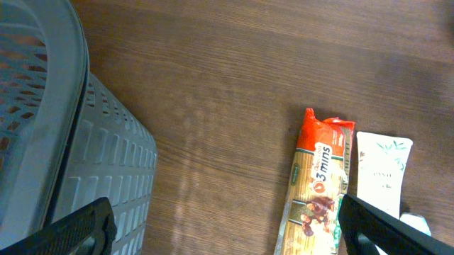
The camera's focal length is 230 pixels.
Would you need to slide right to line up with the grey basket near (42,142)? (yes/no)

no

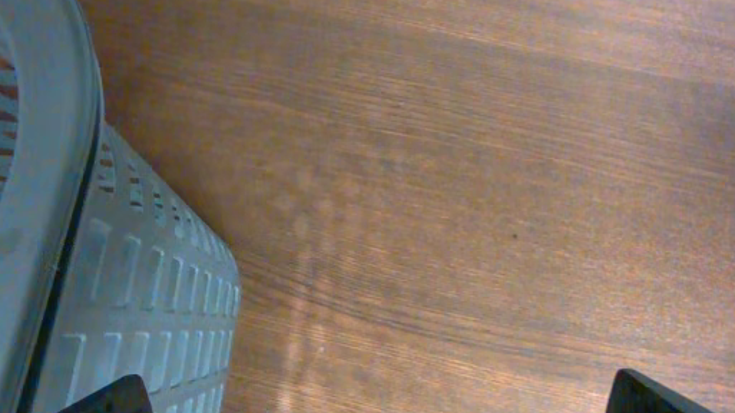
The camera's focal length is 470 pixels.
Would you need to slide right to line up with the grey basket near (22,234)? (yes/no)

no

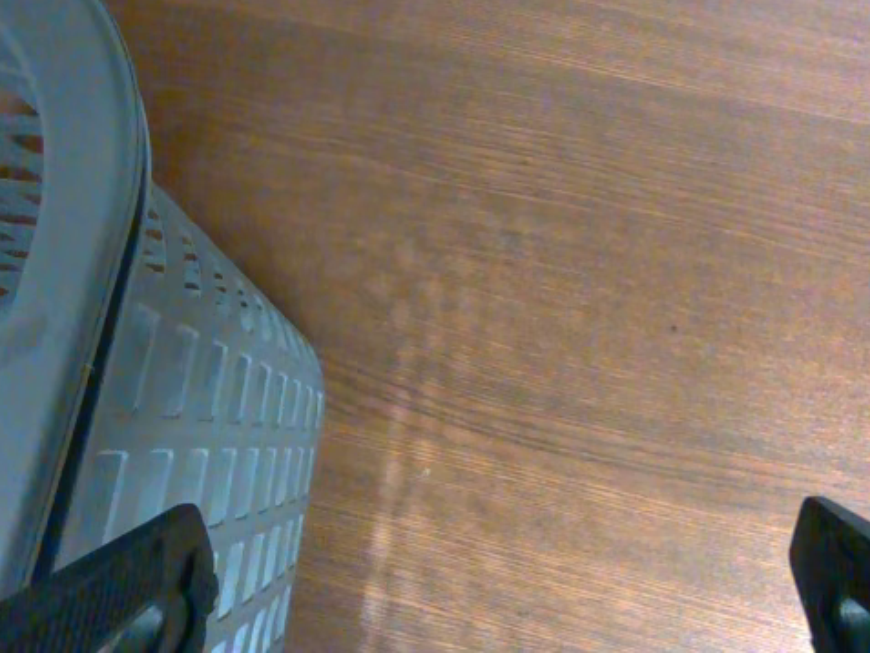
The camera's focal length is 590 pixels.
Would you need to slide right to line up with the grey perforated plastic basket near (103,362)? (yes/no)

no

